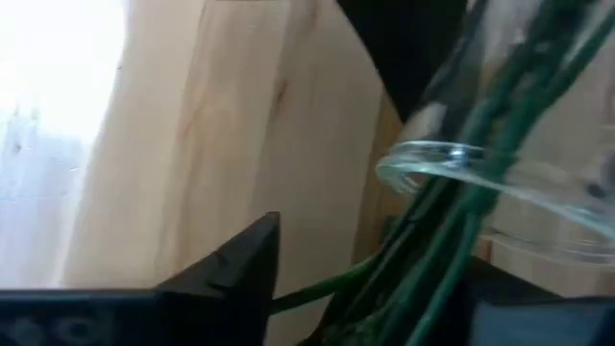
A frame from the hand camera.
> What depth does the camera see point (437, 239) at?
Seen from the camera, point (437, 239) lies at a depth of 7.3 cm.
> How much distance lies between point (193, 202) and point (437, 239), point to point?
Straight-line distance, point (193, 202) to point (437, 239): 8.8 cm.
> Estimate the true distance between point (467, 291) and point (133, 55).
The vector from point (467, 291) to point (133, 55) has a length of 14.5 cm.
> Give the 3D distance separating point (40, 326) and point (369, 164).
In the real scene, point (40, 326) and point (369, 164) are separated by 8.4 cm, point to point.
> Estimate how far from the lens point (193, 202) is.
Measured from the camera, point (193, 202) is 11.9 cm away.
